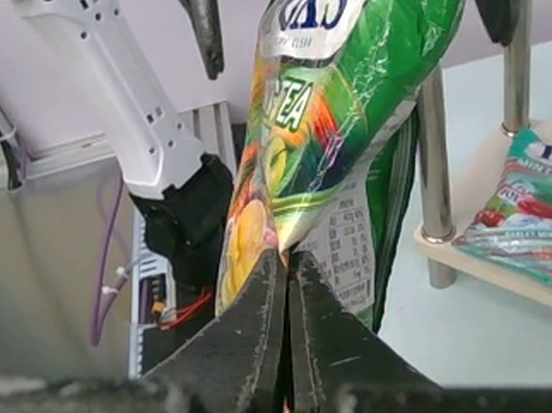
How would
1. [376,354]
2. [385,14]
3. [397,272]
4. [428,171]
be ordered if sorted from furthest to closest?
[397,272] → [428,171] → [385,14] → [376,354]

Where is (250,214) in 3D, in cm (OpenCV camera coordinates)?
(-0.5, 0.2, 14.6)

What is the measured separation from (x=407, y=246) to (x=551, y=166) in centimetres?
16.3

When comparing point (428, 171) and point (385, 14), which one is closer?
point (385, 14)

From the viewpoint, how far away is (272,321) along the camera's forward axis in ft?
0.32

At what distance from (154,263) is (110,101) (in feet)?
0.81

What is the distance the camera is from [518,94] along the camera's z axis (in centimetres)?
62.4

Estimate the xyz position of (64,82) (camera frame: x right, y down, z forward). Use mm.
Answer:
(-276, -162, 872)

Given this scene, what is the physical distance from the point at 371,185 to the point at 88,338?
1.950 ft

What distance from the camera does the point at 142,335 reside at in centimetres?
66.3

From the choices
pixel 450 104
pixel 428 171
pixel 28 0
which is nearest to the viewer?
pixel 28 0

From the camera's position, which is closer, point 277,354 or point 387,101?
point 277,354

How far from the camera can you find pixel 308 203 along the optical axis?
0.439 feet

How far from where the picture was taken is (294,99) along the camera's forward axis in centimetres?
13.9

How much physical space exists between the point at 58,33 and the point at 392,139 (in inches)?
16.06

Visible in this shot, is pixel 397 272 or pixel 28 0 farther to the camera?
pixel 397 272

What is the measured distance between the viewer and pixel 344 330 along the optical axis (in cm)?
9.4

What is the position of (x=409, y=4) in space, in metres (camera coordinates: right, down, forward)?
(0.026, -0.040, 0.129)

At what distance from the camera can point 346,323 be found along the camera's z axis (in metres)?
0.10

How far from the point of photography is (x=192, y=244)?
611mm

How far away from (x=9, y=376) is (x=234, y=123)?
1.405 ft

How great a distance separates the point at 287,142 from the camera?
13.6 centimetres

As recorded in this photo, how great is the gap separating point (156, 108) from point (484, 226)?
0.944 ft
